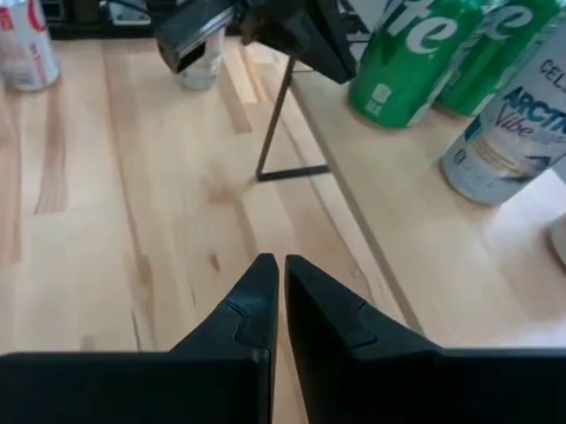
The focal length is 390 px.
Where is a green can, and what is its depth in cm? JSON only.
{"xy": [426, 30], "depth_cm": 24.5}
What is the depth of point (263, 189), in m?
0.440
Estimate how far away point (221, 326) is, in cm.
6.5
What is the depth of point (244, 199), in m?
0.427
